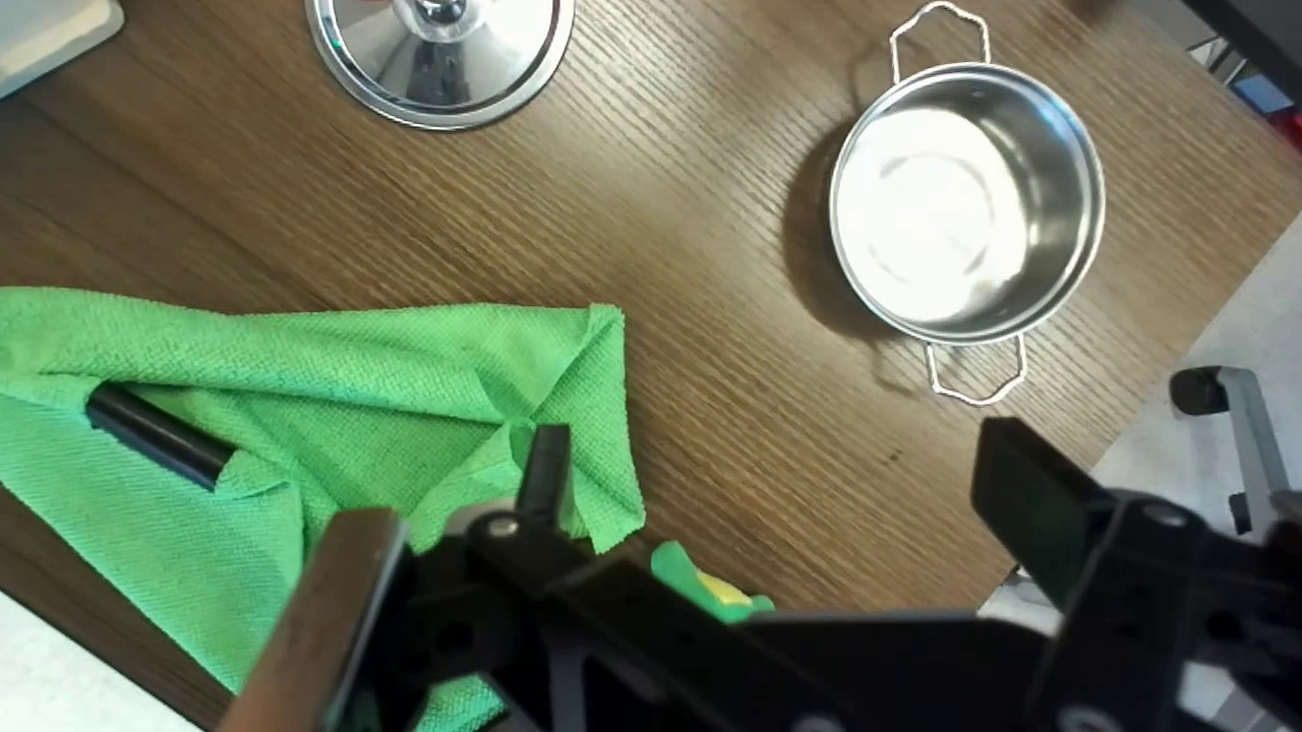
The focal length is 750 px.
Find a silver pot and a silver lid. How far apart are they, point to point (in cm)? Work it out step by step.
Silver pot: pixel (964, 201), depth ≈ 30.4 cm
Silver lid: pixel (445, 62), depth ≈ 28.4 cm
Difference across the image ≈ 21.1 cm
Depth difference = 30.4 − 28.4 = 2.0 cm
Straight-line distance = √(difference across the image² + depth difference²) = √(21.1² + 2.0²) = 21.2 cm
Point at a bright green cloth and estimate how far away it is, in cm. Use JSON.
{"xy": [377, 408], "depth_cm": 28.6}
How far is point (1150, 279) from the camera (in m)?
0.32
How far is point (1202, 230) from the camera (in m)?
0.32
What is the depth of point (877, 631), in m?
0.10
